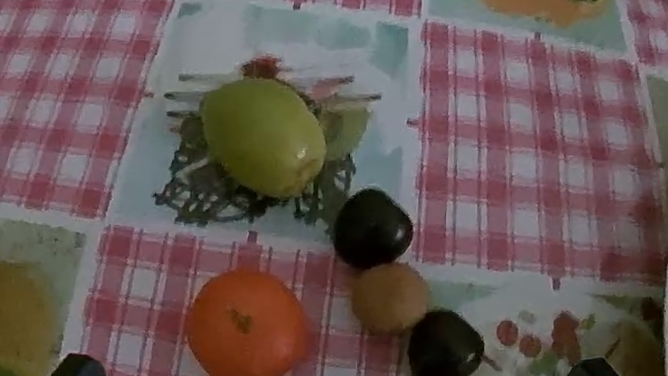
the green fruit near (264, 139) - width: 4.9 cm
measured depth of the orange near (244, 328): 16.3 cm
